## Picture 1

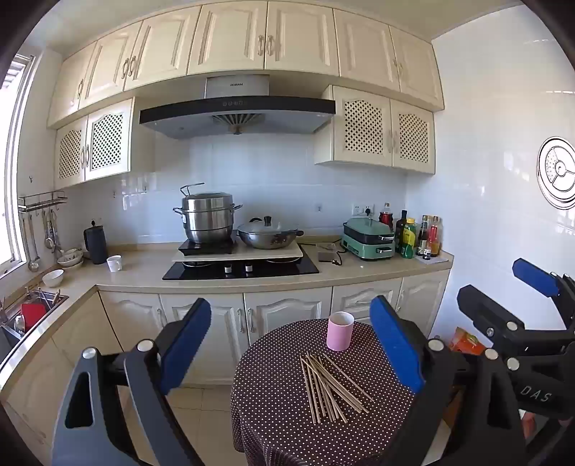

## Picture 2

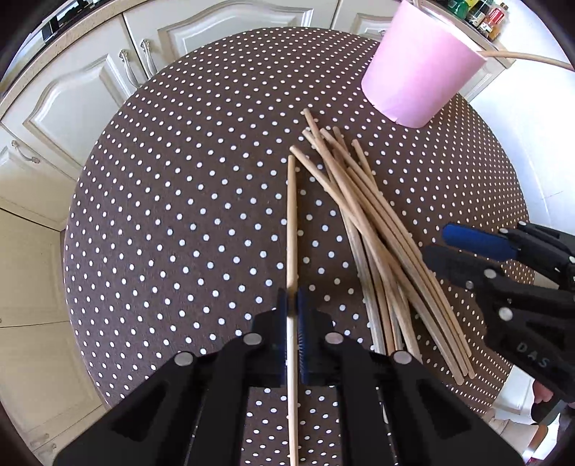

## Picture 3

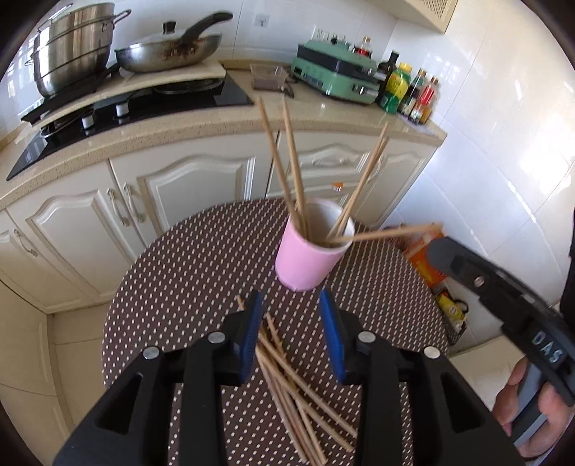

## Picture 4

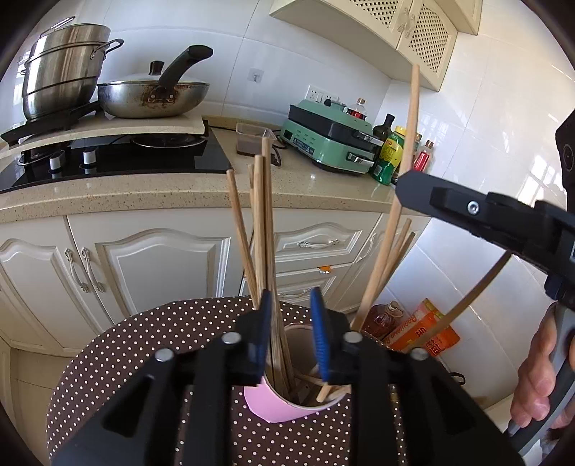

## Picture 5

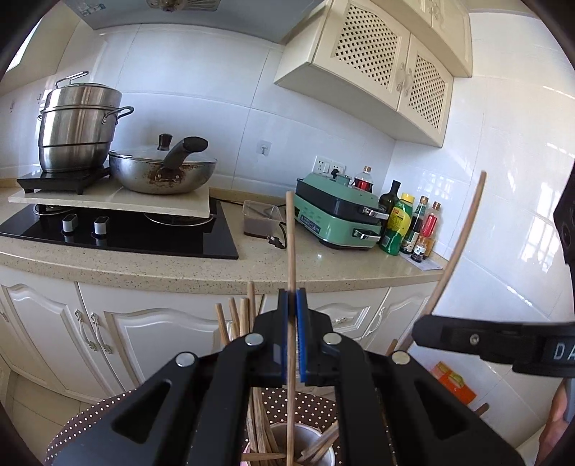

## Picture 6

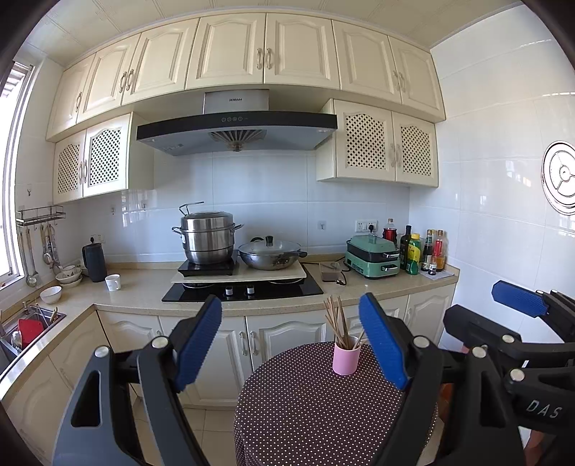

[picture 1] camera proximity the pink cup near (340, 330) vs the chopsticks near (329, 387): chopsticks
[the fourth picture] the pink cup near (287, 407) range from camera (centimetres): 13
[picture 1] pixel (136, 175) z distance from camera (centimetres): 121
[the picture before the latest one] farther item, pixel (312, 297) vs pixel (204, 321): pixel (312, 297)
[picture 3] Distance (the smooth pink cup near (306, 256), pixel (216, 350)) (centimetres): 19
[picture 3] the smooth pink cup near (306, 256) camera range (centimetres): 25
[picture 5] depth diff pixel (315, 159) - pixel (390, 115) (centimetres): 25
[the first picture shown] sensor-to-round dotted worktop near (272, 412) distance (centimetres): 43
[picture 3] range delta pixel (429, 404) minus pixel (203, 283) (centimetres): -25
